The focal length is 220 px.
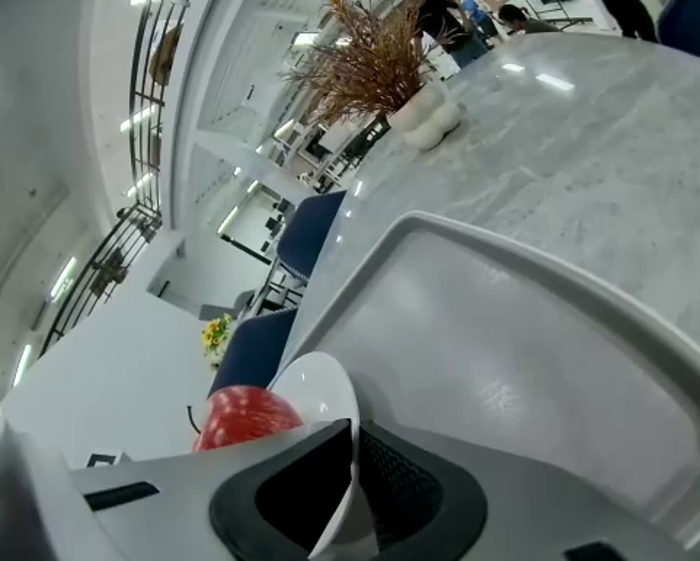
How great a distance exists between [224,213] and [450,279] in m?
6.457

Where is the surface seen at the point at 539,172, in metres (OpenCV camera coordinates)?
(0.150, -0.093, 0.139)

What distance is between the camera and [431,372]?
0.390ft

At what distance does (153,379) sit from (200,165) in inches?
124.94

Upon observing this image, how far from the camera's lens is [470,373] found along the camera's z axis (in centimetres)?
9.9

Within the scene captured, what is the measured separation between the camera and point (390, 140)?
58.0 cm

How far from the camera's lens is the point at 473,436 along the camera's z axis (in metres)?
0.080

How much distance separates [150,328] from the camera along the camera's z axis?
6.237 feet

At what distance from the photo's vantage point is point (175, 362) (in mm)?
1880

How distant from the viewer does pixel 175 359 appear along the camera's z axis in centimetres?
189.4

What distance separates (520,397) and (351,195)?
0.577 m

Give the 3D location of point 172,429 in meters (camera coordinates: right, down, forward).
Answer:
(-1.712, 1.332, 1.459)

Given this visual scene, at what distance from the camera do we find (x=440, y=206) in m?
0.227

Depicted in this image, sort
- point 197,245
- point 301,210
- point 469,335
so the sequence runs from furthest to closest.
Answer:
point 197,245
point 301,210
point 469,335

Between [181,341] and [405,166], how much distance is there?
2.714m

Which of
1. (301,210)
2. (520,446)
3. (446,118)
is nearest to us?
(520,446)

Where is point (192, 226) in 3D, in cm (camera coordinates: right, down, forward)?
(-336.4, -125.1, 421.6)

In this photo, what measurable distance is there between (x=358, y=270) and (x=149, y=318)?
286.4 cm

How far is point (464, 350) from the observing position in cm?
10.9

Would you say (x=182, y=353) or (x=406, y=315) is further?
(x=182, y=353)

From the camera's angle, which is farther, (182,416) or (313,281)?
(182,416)

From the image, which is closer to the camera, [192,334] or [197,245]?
[192,334]

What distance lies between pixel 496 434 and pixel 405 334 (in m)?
0.089
